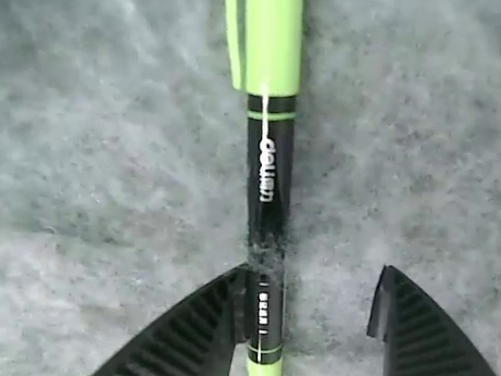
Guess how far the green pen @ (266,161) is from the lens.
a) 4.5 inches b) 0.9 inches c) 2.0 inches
a
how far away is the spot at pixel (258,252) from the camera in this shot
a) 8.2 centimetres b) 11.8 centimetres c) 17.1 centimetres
b
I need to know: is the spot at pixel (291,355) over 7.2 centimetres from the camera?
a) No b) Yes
b
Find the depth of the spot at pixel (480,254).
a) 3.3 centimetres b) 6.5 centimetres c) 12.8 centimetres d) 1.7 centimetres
c
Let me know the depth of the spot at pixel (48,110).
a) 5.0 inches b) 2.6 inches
a
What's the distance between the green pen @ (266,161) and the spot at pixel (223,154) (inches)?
0.6 inches
